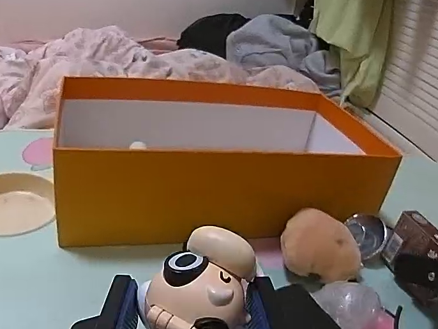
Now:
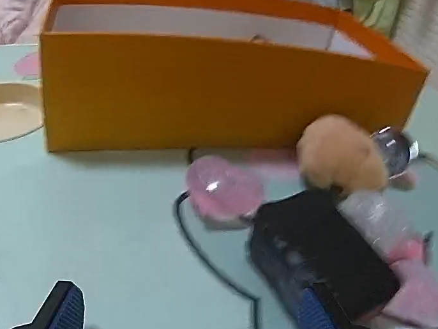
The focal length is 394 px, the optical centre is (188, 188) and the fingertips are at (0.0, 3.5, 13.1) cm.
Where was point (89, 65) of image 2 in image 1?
[98, 174]
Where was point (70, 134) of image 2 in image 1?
[80, 231]
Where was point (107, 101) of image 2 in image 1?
[113, 205]
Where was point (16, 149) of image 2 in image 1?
[31, 242]
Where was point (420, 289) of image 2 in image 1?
out of view
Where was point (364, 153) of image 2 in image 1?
[339, 243]
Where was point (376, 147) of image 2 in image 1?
[350, 235]
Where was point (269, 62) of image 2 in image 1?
[254, 165]
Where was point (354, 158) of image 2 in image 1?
[330, 248]
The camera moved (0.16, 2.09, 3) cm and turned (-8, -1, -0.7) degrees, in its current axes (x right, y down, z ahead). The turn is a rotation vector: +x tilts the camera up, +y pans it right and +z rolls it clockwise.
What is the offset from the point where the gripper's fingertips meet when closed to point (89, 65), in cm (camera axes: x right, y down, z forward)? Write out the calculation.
In image 1: (98, 174)
Lens distortion: too large to triangulate
Estimated depth ≈ 17.1 cm
Right of the camera ≈ -4.5 cm
Down from the camera ≈ -5.7 cm
From the fingertips = (right, down, depth) − fingertips = (-4.5, -5.7, 17.1) − (0.0, 3.5, 13.1) = (-4.5, -9.2, 4.0) cm
Between the fingers? no
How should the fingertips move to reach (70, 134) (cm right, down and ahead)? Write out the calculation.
In image 1: (80, 231)
Lens distortion: too large to triangulate
Estimated depth ≈ 19.5 cm
Right of the camera ≈ -6.0 cm
Down from the camera ≈ -2.8 cm
From the fingertips = (right, down, depth) − fingertips = (-6.0, -2.8, 19.5) − (0.0, 3.5, 13.1) = (-6.0, -6.3, 6.4) cm
Between the fingers? no
